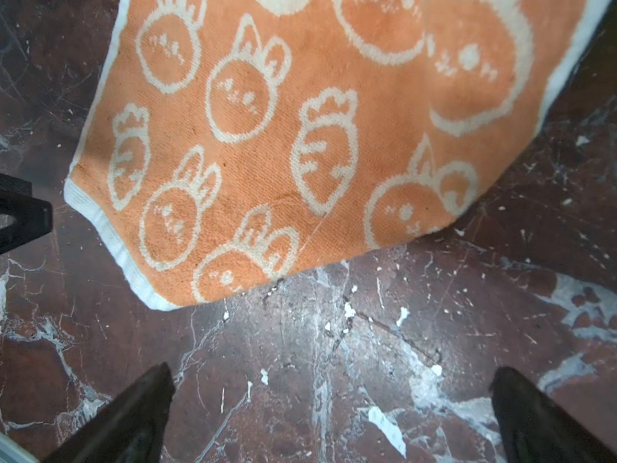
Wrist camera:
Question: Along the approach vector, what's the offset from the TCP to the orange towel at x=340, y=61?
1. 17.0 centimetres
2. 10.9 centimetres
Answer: 2. 10.9 centimetres

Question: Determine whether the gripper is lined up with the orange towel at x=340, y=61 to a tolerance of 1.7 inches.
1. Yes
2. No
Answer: 2. No

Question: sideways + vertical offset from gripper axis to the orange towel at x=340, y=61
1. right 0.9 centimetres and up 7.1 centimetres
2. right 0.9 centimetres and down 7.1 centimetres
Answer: 1. right 0.9 centimetres and up 7.1 centimetres

